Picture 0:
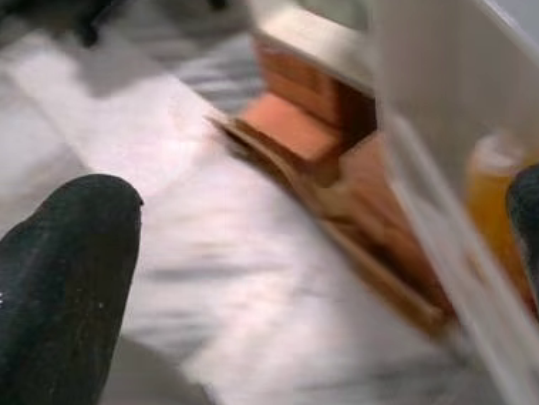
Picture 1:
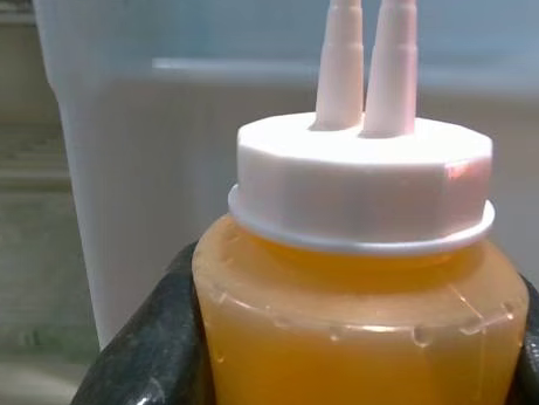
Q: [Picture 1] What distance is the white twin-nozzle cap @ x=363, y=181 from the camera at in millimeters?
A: 54 mm.
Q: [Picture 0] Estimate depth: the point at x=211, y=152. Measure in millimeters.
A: 1187 mm.
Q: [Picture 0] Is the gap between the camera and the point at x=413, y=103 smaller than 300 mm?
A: Nope.
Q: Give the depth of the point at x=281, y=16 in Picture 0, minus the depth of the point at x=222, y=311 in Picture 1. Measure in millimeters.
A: 937 mm.
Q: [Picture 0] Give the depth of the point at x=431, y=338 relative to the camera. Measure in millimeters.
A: 877 mm.
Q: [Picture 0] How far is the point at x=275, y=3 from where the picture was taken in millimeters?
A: 984 mm.
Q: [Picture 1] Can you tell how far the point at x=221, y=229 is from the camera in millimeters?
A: 71 mm.
